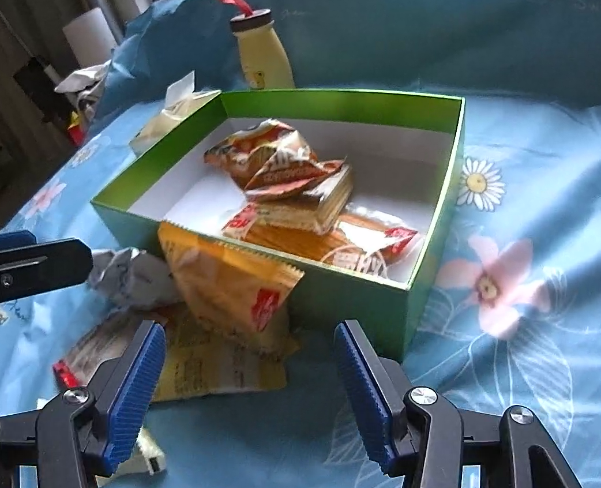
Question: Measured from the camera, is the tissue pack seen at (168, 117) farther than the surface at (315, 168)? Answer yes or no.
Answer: Yes.

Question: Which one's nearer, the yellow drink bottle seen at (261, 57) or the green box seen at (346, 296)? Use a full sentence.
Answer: Checking the yellow drink bottle seen at (261, 57) against the green box seen at (346, 296), the one with less depth is the green box.

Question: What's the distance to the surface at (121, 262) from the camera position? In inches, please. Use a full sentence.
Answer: The estimated depth of the surface at (121, 262) from the camera is 8.9 in.

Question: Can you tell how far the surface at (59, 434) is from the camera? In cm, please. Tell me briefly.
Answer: The surface at (59, 434) sits 5.6 cm from the camera.

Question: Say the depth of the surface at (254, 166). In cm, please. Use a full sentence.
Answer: Seen from the camera, the surface at (254, 166) lies at a depth of 24.1 cm.

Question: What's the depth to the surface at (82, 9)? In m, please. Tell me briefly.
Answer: The depth of the surface at (82, 9) is 0.977 m.

